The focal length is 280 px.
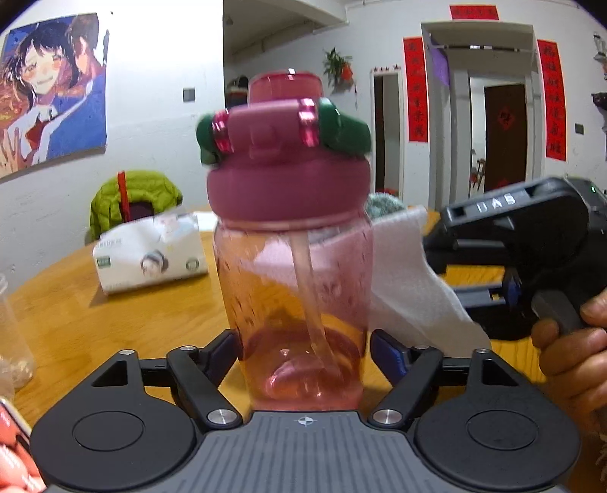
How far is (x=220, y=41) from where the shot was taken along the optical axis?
4.606 ft

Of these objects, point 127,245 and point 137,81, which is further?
point 137,81

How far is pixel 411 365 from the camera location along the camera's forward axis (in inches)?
3.72

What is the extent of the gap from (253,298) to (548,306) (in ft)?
0.497

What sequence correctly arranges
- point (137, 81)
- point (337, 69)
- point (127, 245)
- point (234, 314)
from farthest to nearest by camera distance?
point (337, 69) → point (137, 81) → point (127, 245) → point (234, 314)

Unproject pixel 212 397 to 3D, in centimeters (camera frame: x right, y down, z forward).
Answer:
(-2.6, 3.6, 6.8)

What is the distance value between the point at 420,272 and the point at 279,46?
12.560 ft

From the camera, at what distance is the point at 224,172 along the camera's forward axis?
82 mm

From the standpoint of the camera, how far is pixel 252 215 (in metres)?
0.087

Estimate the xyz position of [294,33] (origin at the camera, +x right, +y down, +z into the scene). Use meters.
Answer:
(-0.155, -2.784, 2.560)

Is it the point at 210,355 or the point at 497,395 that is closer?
the point at 497,395

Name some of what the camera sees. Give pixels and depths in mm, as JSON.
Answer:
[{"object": "table", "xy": [76, 322], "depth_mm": 253}]

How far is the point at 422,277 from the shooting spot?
11.9 centimetres

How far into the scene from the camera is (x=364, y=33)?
7.038 feet

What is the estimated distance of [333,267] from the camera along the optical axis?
101 millimetres

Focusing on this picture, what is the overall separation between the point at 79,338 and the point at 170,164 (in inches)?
59.64

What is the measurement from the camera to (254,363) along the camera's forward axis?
0.116 meters

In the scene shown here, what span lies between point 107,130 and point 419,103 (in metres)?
2.507
